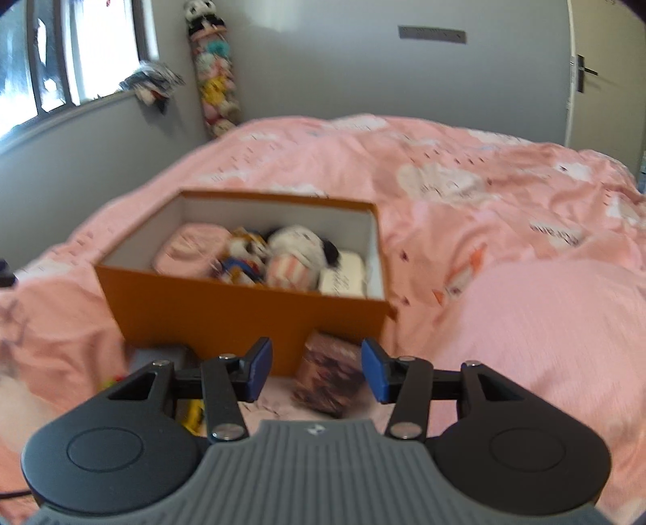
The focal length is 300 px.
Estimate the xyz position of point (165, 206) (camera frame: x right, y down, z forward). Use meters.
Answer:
(-0.216, -0.095, 0.385)

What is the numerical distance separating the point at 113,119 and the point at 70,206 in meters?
0.538

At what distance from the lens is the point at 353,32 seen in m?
1.447

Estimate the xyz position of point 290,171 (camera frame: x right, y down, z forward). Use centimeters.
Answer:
(-5.4, -20.5, 58.7)

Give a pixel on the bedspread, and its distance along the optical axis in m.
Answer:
(484, 193), 0.550 m

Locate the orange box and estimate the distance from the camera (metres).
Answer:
[242,310], 0.251 metres

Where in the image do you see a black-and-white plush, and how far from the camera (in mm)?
(298,246), 387 mm

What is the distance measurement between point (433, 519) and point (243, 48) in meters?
2.363

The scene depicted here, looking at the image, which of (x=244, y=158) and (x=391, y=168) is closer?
(x=391, y=168)

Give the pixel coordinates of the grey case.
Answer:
[161,355]

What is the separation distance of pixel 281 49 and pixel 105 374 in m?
2.108

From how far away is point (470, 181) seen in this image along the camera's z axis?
56.6 cm

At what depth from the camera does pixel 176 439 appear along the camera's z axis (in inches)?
1.97

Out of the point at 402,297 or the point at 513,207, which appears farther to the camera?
the point at 513,207

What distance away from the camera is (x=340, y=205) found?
0.408m

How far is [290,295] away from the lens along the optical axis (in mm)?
236

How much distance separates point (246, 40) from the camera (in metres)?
1.617

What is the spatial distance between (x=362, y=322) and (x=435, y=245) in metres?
0.201

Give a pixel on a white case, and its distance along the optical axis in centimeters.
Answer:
(343, 278), 39.5 centimeters

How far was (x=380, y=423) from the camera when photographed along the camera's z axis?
249 mm

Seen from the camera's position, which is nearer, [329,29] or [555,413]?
[555,413]

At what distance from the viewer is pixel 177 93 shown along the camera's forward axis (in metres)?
1.607
